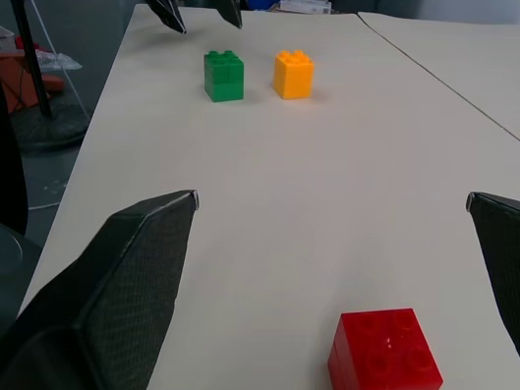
Q1. With pixel x increasing to the right, is the red cube @ <380, 363>'s x-coordinate minus the image centre's x positive or negative?
A1. positive

Q2. If the red cube @ <380, 363> and the small green studded plastic cube @ <223, 67> swapped places, would the red cube @ <380, 363> end up farther from the camera than it is now?
A2. yes

Q3. Suppose the image were accidentally flipped horizontally. Would the red cube @ <380, 363> then show up to the right or left of the small green studded plastic cube @ <223, 67>?
A3. left

Q4. If a fog effect that thickens with distance were added to this image, which of the small green studded plastic cube @ <223, 67> or the red cube @ <380, 363> would stay more clearly visible?
A4. the red cube

